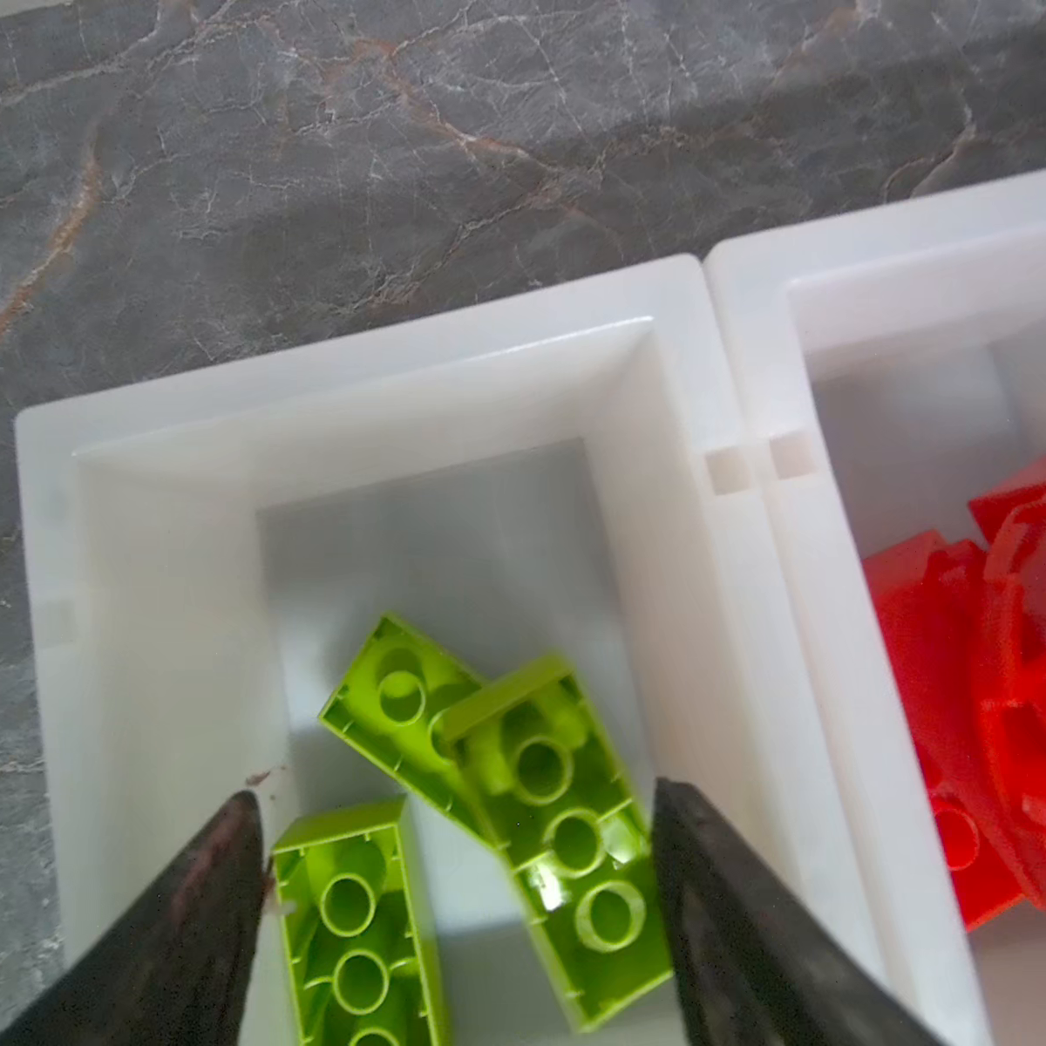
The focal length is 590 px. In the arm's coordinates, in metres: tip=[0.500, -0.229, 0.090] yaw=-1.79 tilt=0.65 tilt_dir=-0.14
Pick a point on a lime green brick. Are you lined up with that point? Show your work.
Lime green brick: pixel (408, 681)
Where the gripper would land if lowered vertically: (468, 772)
Gap right in the image ≈ -0.017 m
Gap up in the image ≈ 0.017 m
Image right, in the arm's axes = (cos(yaw), sin(yaw)) = (cos(-1.79), sin(-1.79)) = (-0.217, -0.976)
Image up, in the arm's axes = (-sin(yaw), cos(yaw)) = (0.976, -0.217)
Move = gap right * image right + gap up * image up = -0.017 * (-0.217, -0.976) + 0.017 * (0.976, -0.217) = (0.020, 0.013) m
New position = tip + move = (0.500, -0.229) + (0.020, 0.013) = (0.520, -0.216) m
Distance to move = sqrt(0.020^2 + 0.013^2) = 0.024 m
Lined up (within 0.02 m)? 0.024 >= 0.02, so no
